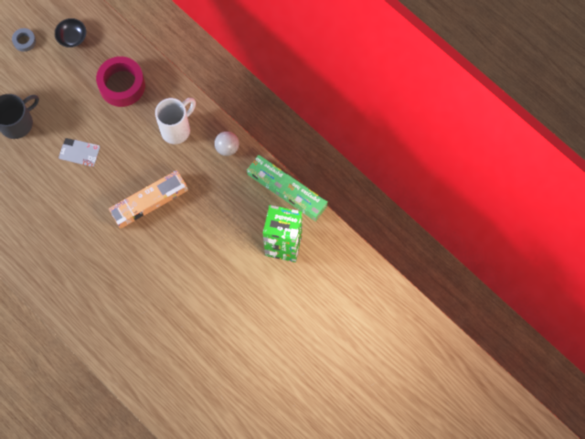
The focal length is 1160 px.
the mug at (15, 115) camera distance (feet): 9
depth at the card (feet): 9
